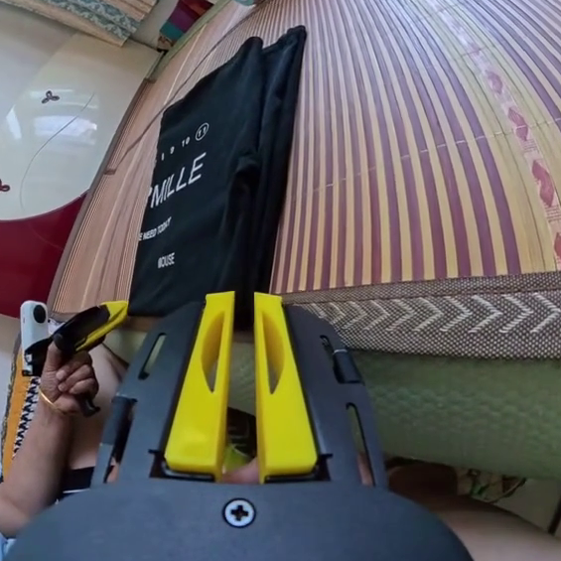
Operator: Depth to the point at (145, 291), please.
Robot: 37.7 cm
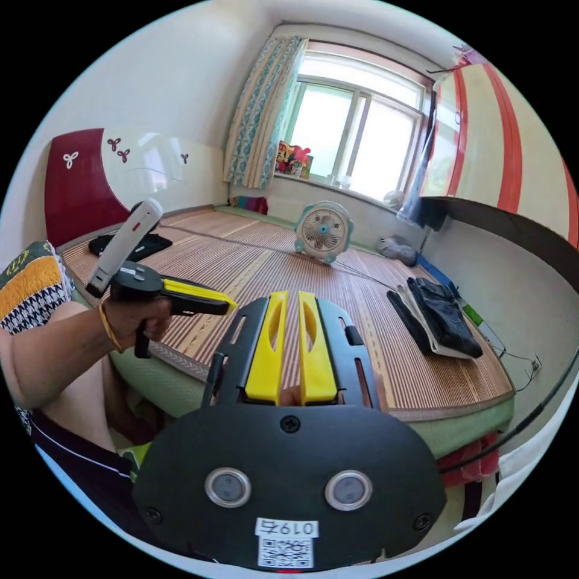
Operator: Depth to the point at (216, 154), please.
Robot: 139.2 cm
